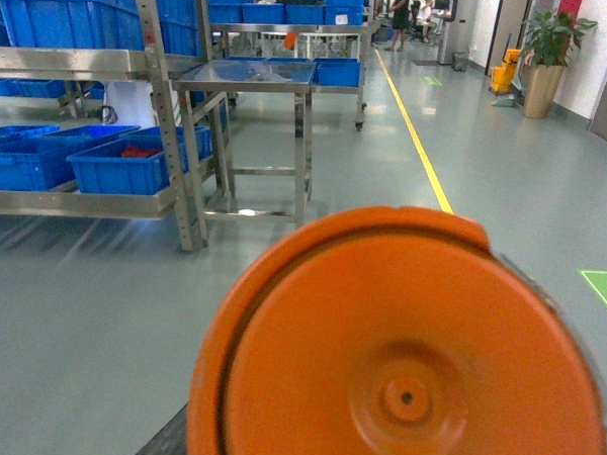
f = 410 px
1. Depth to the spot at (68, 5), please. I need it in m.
1.354 m
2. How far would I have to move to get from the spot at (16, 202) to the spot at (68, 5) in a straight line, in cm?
83.6 cm
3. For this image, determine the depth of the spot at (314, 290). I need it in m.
0.074 m
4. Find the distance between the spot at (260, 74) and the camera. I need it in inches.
70.5 in
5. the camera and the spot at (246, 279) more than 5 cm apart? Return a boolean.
true
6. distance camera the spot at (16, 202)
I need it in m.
1.714 m
